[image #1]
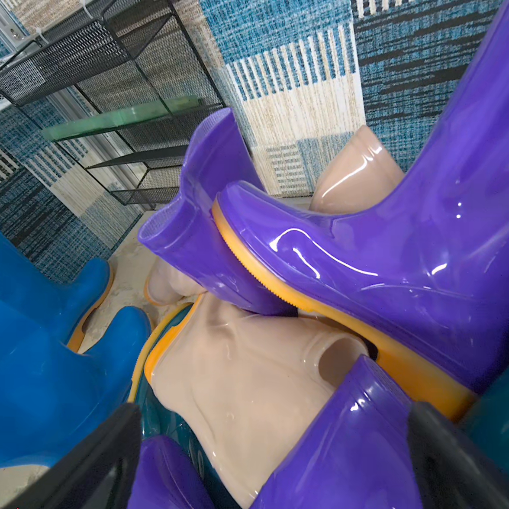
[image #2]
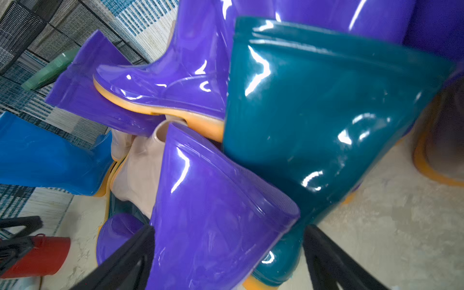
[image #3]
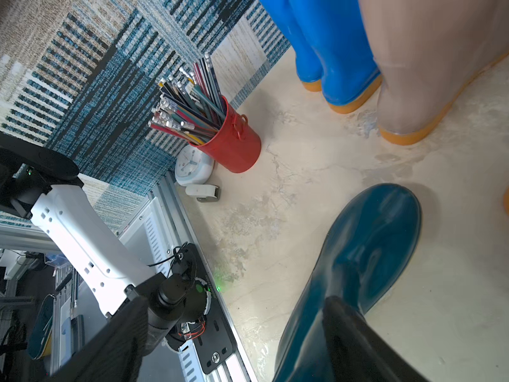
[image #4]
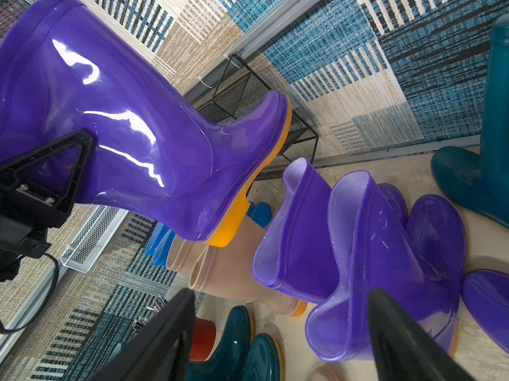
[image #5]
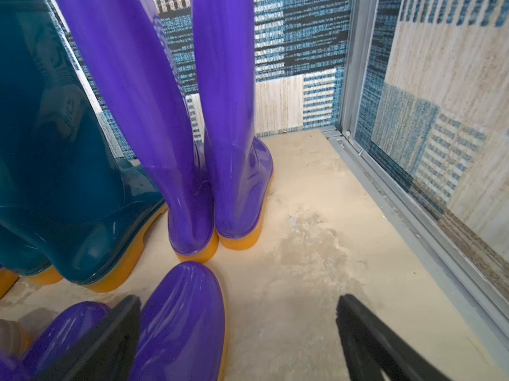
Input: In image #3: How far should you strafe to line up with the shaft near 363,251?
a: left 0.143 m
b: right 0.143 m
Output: b
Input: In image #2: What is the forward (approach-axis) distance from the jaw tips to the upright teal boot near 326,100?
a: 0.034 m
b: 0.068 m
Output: b
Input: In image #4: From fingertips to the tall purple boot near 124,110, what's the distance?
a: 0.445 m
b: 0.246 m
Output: b
